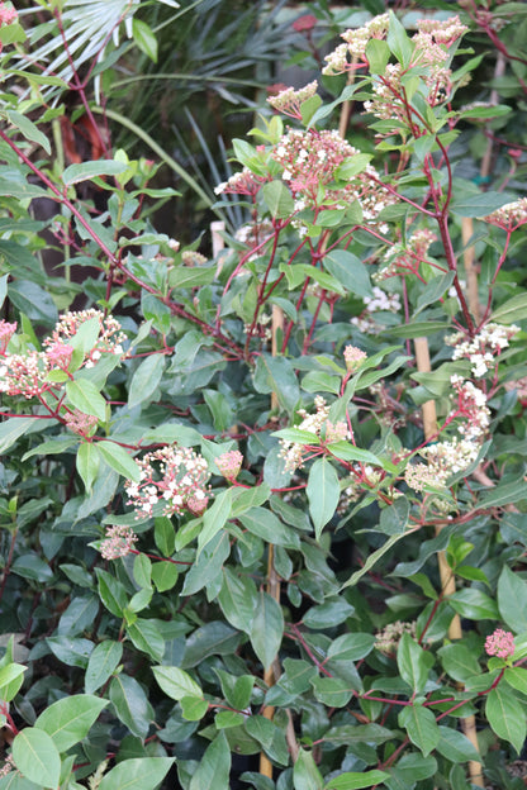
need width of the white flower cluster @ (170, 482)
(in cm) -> 7
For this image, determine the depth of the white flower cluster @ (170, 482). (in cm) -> 91
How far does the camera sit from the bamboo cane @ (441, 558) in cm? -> 115
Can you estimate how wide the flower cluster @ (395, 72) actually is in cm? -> 11
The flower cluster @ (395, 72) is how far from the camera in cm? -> 94
